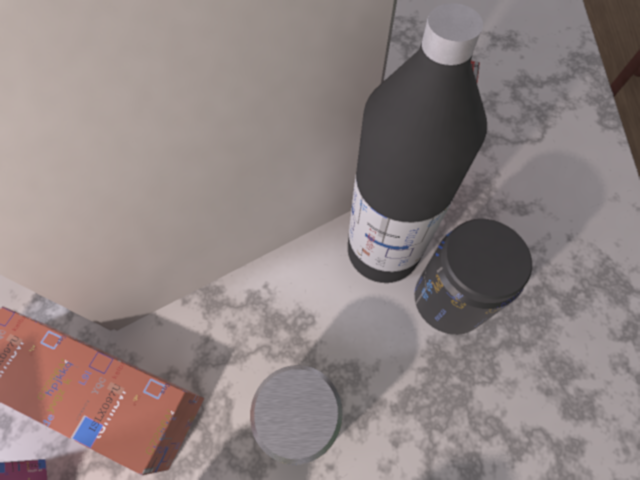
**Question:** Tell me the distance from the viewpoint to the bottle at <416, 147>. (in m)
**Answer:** Approximately 0.282 m.

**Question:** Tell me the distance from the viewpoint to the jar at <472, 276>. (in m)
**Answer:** Approximately 0.369 m.

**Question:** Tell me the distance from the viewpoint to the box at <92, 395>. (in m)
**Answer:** Approximately 0.387 m.

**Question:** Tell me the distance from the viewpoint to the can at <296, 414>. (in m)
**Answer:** Approximately 0.342 m.

